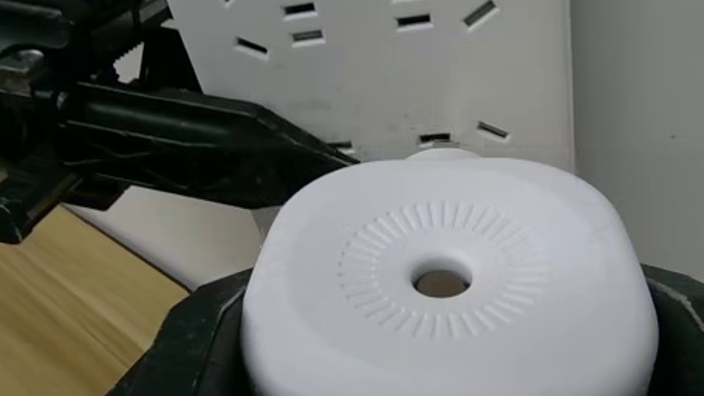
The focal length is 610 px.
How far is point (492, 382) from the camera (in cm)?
6.8
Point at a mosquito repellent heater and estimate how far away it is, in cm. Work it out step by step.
Location: (451, 368)
Edges: (243, 354), (649, 381)
Size in the image = sqrt((649 - 243)^2 + (381 - 354)^2) = 407 px
Actual size ≈ 5.0 cm
Depth = focal length * actual size / size in the image = 610 * 5.0 / 407 = 7.5 cm
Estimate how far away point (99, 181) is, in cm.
15.6
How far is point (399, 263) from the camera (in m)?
0.088
